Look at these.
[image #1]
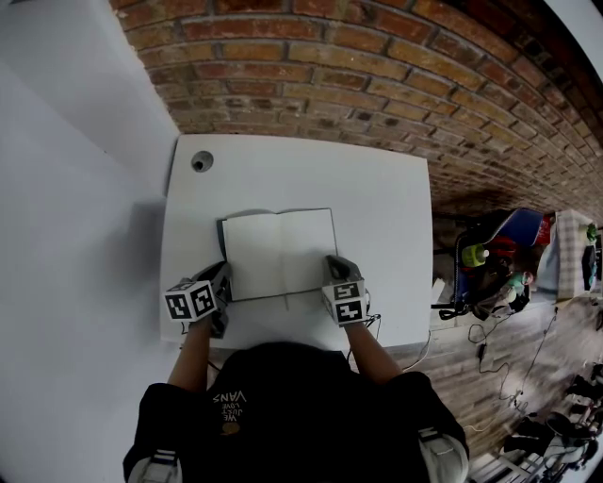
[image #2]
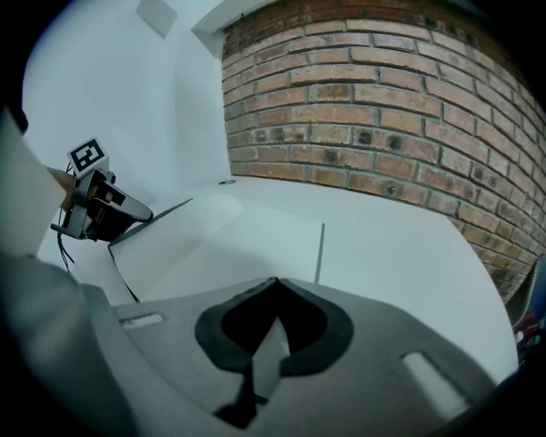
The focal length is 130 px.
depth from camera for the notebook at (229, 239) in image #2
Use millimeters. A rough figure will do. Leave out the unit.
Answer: 184
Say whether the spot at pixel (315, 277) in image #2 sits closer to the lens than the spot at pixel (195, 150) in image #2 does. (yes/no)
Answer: Yes.
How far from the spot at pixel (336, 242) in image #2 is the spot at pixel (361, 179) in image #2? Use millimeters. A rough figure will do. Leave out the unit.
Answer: 250
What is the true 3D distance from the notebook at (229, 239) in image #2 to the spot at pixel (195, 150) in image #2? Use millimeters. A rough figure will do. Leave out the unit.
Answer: 434
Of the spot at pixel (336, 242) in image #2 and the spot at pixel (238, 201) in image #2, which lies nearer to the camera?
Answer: spot at pixel (336, 242) in image #2
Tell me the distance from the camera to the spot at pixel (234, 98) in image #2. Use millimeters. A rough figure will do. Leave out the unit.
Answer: 385
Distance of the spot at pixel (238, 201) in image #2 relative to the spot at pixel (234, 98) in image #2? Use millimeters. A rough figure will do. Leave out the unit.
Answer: 434
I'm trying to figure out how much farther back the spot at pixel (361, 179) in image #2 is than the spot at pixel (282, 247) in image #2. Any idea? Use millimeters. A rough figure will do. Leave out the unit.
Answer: 146
